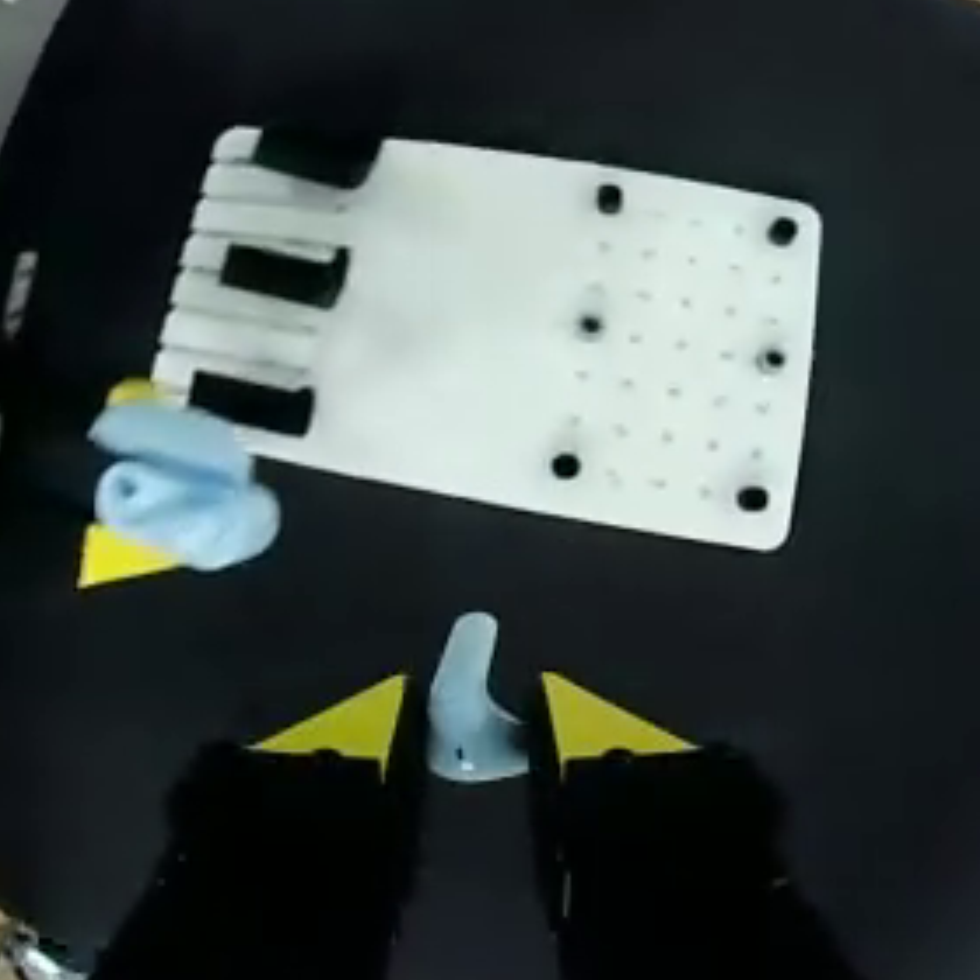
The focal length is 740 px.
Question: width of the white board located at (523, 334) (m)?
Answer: 0.157 m

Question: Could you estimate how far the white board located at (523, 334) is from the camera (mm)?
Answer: 316 mm

